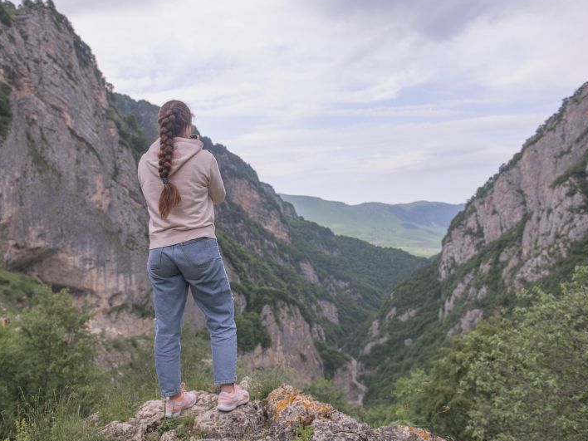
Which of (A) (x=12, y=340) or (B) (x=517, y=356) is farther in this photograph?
(B) (x=517, y=356)

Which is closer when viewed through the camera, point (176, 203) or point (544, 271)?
point (176, 203)

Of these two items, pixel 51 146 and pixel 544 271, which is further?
pixel 544 271

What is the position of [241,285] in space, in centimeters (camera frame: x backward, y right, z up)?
(-7591, -1141, -1365)

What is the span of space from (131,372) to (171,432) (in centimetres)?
1165

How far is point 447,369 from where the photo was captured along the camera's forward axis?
1907cm

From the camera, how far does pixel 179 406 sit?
12.8 ft

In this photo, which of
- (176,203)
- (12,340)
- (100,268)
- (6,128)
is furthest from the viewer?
(100,268)

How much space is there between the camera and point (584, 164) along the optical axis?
262 ft

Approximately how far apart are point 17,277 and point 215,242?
3357 cm

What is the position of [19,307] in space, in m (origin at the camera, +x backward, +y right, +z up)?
(-24.61, -19.42, -6.13)

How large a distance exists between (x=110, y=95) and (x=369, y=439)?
82875 millimetres

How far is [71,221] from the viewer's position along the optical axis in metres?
39.3

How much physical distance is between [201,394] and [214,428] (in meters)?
0.90

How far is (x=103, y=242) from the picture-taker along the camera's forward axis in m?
42.6

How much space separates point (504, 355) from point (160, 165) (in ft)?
51.5

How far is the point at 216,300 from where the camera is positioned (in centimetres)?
375

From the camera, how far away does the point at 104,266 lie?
4206cm

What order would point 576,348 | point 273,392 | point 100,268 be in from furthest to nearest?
1. point 100,268
2. point 576,348
3. point 273,392

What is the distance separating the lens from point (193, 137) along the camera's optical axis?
3.82m

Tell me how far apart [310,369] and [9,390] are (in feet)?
236

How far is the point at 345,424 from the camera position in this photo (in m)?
3.75

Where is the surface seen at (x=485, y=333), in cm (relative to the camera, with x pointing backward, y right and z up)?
(-2168, 1111, -658)
